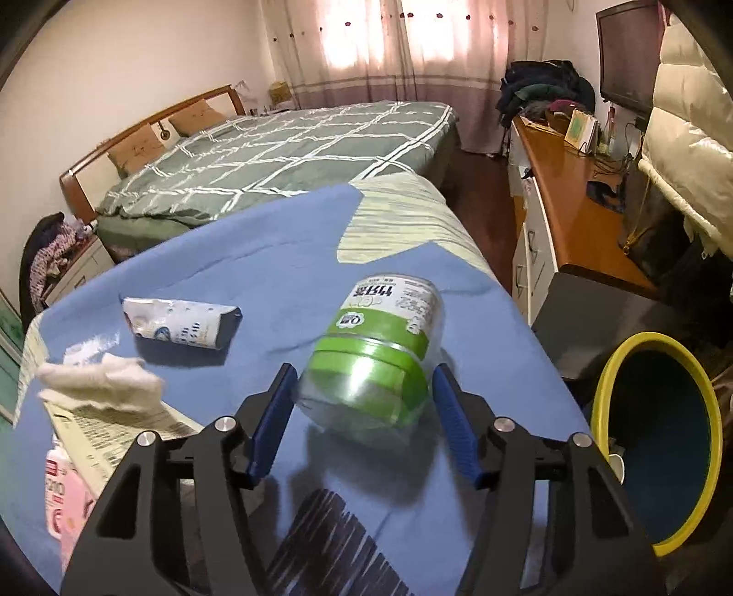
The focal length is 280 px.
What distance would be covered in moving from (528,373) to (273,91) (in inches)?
143.80

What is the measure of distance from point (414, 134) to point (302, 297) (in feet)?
3.657

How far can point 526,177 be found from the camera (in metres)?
1.020

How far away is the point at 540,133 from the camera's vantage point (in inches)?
43.21

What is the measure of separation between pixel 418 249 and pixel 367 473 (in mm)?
154

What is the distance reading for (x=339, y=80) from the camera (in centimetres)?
228.8

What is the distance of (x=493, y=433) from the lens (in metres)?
0.068

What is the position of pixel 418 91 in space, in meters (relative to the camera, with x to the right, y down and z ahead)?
(0.523, -1.996, 2.119)

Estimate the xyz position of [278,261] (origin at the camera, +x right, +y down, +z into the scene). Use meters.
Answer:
(-0.066, -0.030, 0.210)

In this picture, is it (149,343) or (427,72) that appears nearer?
(149,343)

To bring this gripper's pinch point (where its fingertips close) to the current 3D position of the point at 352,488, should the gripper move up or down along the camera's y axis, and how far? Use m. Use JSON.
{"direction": "down", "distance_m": 0.050}

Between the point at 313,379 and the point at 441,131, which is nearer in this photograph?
the point at 313,379

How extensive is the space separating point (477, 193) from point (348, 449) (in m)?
2.154

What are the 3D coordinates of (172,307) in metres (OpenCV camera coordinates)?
(-0.142, 0.006, 0.174)

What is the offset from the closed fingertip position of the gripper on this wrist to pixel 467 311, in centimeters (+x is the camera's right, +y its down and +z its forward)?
(6.4, -3.0, 3.9)

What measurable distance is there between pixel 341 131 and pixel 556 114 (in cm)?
120.6

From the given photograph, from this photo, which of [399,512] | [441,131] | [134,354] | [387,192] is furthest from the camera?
[441,131]

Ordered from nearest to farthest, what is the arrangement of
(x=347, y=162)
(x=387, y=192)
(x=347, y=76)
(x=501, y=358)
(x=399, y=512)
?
(x=399, y=512), (x=501, y=358), (x=387, y=192), (x=347, y=162), (x=347, y=76)

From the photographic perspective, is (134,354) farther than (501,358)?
Yes

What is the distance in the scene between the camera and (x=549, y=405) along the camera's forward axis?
0.401 feet

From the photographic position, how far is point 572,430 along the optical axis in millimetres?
109

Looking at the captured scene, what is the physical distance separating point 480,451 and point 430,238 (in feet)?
0.564

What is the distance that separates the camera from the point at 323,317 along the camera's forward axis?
0.176 metres

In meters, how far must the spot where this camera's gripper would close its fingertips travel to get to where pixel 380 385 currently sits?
0.038

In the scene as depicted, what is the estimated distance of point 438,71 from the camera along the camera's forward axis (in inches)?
75.11

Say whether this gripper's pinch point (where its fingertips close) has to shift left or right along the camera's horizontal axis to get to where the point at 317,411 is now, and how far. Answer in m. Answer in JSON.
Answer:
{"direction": "left", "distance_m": 0.019}

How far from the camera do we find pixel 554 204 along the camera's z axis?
1.931 ft
